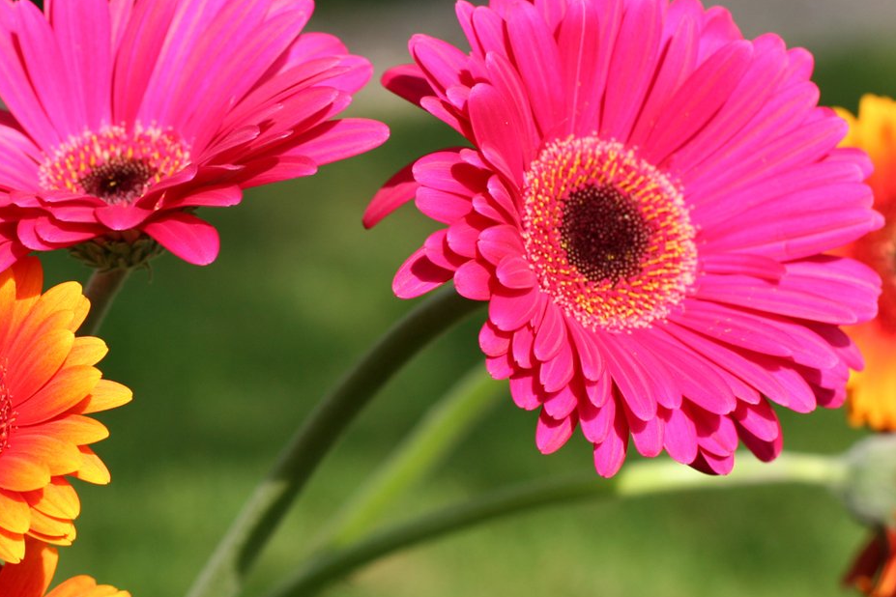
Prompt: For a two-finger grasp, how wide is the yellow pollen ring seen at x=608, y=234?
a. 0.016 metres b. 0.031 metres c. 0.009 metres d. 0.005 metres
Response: b

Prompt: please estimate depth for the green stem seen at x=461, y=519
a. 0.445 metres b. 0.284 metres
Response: a

